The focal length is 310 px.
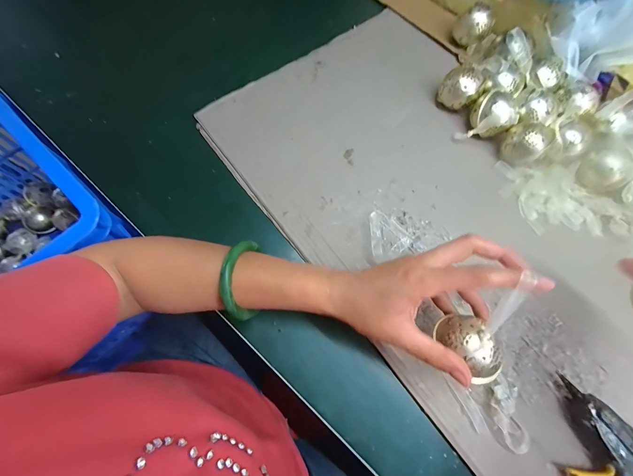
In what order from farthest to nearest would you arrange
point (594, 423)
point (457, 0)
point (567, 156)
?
point (457, 0), point (567, 156), point (594, 423)

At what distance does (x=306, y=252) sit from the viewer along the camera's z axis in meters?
0.365

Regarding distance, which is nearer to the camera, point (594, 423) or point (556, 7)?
point (594, 423)

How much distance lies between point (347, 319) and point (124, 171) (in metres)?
0.473

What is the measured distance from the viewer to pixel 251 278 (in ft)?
0.963

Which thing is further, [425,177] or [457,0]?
[457,0]

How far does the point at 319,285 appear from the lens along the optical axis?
0.924ft

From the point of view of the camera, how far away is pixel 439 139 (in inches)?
16.78

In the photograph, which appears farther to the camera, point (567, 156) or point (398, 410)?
point (567, 156)

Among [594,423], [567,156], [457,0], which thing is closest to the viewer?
[594,423]

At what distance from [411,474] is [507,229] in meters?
0.298

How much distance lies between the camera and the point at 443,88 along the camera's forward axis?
0.427m

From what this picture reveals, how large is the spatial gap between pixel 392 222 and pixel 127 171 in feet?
1.484

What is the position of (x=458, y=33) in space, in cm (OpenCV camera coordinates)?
(21.7, -31.3, 47.0)

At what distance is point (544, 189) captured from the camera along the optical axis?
39.8 cm

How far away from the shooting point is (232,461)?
0.829 ft

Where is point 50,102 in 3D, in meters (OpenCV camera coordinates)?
(-0.365, -0.186, 0.422)

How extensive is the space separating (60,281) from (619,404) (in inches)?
21.89

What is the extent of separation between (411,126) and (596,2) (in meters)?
0.284

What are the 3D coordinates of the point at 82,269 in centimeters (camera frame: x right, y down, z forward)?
(-20.0, 2.7, 26.3)

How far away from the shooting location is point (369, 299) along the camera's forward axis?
265 millimetres

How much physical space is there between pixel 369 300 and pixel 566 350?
25.5 cm

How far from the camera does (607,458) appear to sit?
0.301 m
